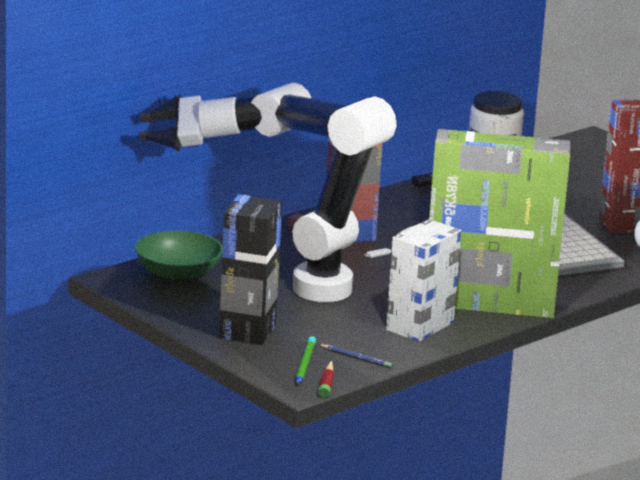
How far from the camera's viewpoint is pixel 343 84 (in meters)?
4.197

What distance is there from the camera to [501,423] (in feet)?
15.809

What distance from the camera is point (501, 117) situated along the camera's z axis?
13.365 feet

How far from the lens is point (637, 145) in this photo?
12.890 feet

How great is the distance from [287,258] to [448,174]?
1.159 feet

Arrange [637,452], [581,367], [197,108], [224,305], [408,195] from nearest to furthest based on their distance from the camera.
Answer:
[224,305] → [197,108] → [408,195] → [637,452] → [581,367]

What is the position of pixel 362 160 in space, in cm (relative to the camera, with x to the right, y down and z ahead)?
(6.3, -11.7, 358.0)

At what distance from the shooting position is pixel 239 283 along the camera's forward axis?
3.506 m

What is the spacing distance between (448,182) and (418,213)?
0.418m

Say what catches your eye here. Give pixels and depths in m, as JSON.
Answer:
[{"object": "pencil", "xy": [357, 355], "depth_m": 3.509}, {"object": "box", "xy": [503, 217], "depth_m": 3.617}]

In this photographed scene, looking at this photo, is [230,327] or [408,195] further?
[408,195]

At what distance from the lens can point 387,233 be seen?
3.937 m

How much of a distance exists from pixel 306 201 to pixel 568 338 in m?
1.557

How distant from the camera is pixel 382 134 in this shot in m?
3.561

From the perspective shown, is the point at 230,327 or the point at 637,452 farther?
the point at 637,452

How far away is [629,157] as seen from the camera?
154.92 inches

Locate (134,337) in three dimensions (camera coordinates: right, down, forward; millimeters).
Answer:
(-310, 163, 4068)

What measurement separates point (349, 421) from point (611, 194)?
796mm
